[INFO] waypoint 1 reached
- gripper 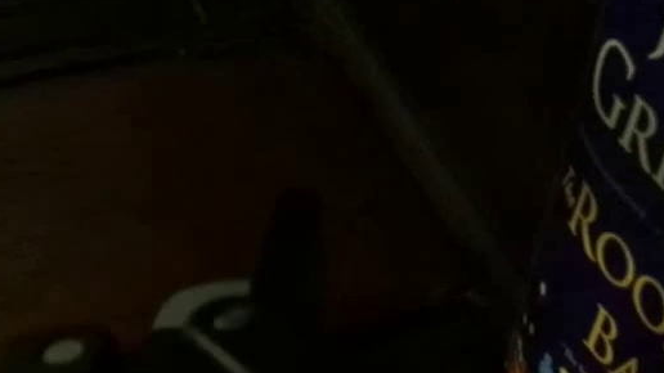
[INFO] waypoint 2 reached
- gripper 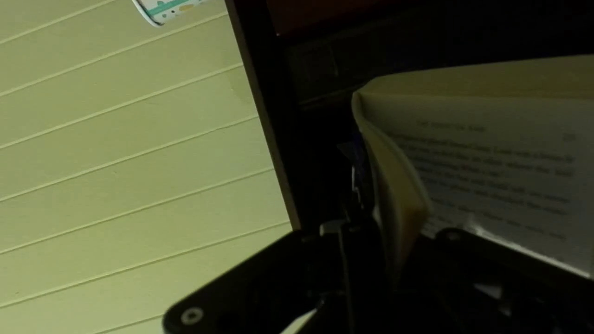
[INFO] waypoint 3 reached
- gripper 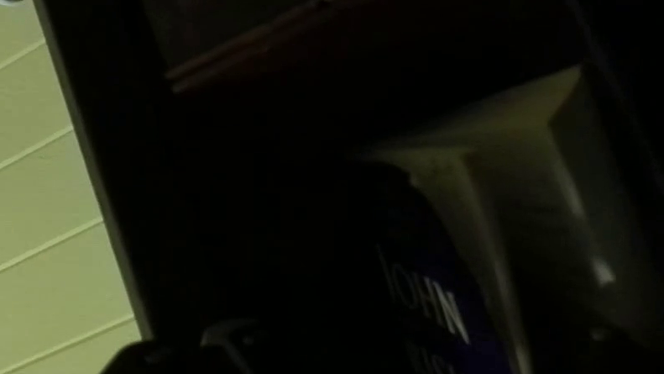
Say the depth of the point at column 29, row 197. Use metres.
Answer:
0.483 meters from the camera.
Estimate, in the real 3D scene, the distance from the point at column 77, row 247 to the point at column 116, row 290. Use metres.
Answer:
I get 0.048 meters.
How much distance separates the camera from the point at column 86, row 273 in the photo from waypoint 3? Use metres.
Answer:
Around 0.462 meters.
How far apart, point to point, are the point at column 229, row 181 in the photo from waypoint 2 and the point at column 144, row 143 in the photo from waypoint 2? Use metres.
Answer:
roughly 0.144 meters
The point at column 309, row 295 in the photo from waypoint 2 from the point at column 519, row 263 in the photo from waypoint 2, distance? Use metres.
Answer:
About 0.068 meters.
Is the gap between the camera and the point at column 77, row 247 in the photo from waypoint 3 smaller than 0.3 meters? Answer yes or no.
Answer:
No.
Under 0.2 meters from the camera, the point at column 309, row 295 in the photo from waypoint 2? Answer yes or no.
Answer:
Yes.
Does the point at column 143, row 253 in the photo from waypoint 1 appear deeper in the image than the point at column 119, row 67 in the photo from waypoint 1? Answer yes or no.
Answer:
No.
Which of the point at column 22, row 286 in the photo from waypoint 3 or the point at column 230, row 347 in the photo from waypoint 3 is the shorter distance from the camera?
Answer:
the point at column 230, row 347 in the photo from waypoint 3
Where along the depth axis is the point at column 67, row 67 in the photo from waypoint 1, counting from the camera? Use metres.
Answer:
Approximately 0.399 meters.
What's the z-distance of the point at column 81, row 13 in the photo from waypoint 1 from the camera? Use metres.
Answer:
Approximately 0.420 meters.
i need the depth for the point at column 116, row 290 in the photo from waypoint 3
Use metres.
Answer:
Close to 0.455 meters.
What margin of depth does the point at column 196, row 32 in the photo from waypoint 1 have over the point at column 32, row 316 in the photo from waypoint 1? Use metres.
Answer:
My estimate is 0.105 meters.
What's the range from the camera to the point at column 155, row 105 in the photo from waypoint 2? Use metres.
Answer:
0.518 meters, roughly.
